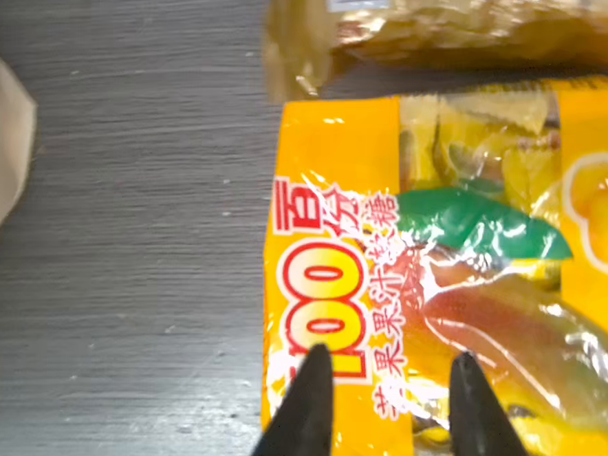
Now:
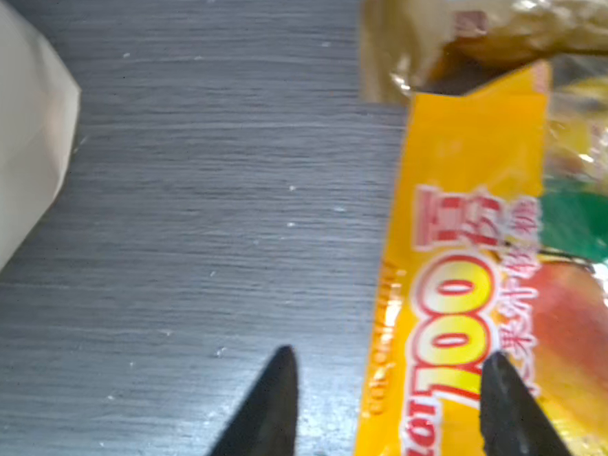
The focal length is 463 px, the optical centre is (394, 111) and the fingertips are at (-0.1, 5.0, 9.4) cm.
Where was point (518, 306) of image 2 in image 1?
[387, 292]
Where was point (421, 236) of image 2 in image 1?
[282, 222]
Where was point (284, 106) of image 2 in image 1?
[216, 110]
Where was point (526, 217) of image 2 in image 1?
[384, 211]
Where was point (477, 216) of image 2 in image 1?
[336, 207]
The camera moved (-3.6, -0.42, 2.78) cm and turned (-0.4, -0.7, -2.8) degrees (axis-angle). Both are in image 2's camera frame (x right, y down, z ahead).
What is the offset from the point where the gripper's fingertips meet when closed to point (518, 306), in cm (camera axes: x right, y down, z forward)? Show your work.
Same point in image 1: (387, 292)
Lens distortion: small
Corrected for the turn = (387, 292) rotated by (0.4, 0.7, 2.8) degrees = (384, 288)
Shift in x = 384 - 518 = -134 px
Pixels from centre = 384 - 394 = -10 px
Depth = (focal length * move right - pixels from centre * move ahead) / shift = (463 * (-3.6) - (-10) * 2.78) / (-134) = (-1666.8 - (-27.8)) / (-134) = -1639 / (-134) = 12.2 cm
Right of the camera ~ 3.3 cm
Down from the camera ~ 4.8 cm
From the fingertips = (right, down, depth) - fingertips = (3.3, 4.8, 12.2) - (-0.1, 5.0, 9.4) = (3.4, -0.2, 2.8) cm
If I closed now, would that point be between the fingertips? no
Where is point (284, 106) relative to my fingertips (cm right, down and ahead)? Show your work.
Same point in image 1: (216, 110)
Lens distortion: small
Corrected for the turn = (216, 110) rotated by (0.4, 0.7, 2.8) degrees = (223, 98)
Shift in x = 223 - 284 = -61 px
Pixels from centre = 223 - 394 = -171 px
Depth = (focal length * move right - pixels from centre * move ahead) / shift = (463 * (-3.6) - (-171) * 2.78) / (-61) = (-1666.8 - (-475.38)) / (-61) = -1191.42 / (-61) = 19.5 cm
Right of the camera = (x - centre x) * depth / focal length = (284 - 394) * 19.5 / 463 = -4.6 cm
Down from the camera = (y - centre y) * depth / focal length = (106 - 111) * 19.5 / 463 = -0.2 cm
From the fingertips = (right, down, depth) - fingertips = (-4.6, -0.2, 19.5) - (-0.1, 5.0, 9.4) = (-4.5, -5.2, 10.1) cm
If I closed now, would that point be between the fingertips? no
